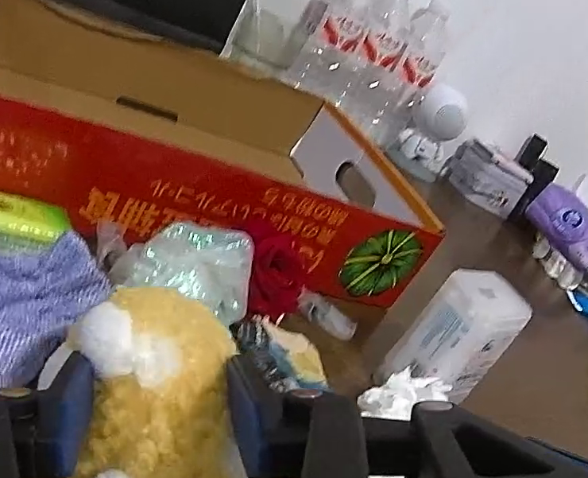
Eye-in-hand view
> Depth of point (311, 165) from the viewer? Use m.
0.563 meters.
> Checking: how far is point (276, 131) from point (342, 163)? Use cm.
8.3 centimeters.
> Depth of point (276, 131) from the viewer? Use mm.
573 millimeters.
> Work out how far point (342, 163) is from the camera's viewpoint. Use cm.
52.8 centimeters.
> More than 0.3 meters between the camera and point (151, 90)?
Yep.
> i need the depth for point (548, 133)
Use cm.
95.2 centimeters.
